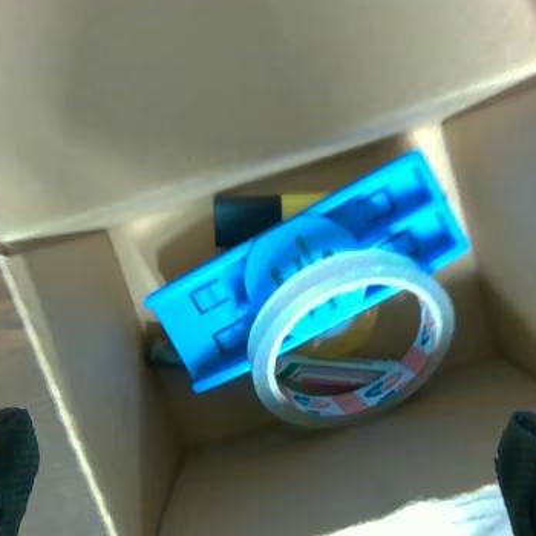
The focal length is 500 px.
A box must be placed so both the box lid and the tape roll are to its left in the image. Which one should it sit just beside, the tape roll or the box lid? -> The tape roll.
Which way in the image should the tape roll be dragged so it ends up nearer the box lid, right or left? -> Left.
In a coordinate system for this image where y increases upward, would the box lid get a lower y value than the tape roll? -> No.
